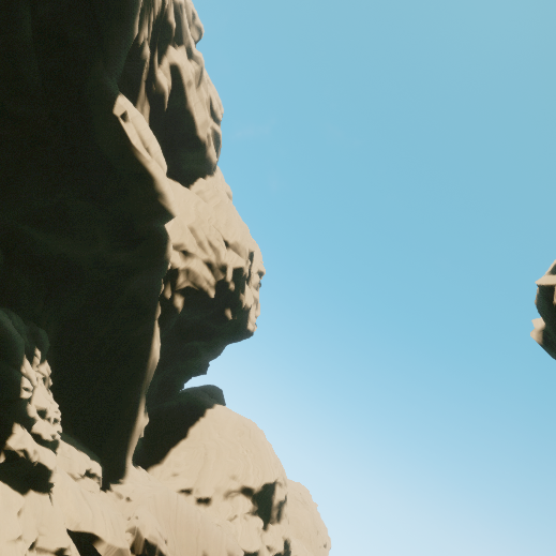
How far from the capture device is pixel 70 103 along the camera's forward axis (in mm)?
17379

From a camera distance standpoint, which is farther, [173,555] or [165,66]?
[165,66]

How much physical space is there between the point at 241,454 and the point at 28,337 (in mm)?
26353

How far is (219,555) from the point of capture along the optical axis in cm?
2502

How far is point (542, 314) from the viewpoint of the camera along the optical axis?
18104mm

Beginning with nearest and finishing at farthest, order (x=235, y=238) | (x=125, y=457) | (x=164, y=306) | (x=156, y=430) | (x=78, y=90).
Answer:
(x=78, y=90) → (x=125, y=457) → (x=164, y=306) → (x=156, y=430) → (x=235, y=238)

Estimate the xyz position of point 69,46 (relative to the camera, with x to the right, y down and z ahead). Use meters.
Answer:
(-10.38, -11.50, 16.58)

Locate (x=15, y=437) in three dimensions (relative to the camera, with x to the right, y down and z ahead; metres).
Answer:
(-9.17, 5.52, 12.45)

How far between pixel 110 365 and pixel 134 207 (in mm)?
11382

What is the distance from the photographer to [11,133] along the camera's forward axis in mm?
14695

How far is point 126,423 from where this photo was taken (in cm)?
2603

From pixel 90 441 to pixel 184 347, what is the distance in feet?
60.2

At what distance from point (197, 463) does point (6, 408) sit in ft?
77.6

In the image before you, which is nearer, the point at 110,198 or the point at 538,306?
the point at 538,306

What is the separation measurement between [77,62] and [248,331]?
40.0 meters

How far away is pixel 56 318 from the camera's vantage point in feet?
67.4

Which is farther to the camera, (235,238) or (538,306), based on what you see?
(235,238)

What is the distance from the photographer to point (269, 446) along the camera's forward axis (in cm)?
4128

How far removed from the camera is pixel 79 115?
1816 centimetres

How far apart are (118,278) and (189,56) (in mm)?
34420

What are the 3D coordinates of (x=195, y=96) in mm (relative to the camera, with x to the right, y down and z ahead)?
(-10696, -23405, 43123)

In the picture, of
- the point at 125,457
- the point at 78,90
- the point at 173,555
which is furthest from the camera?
the point at 125,457

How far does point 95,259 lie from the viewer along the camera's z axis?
2235cm
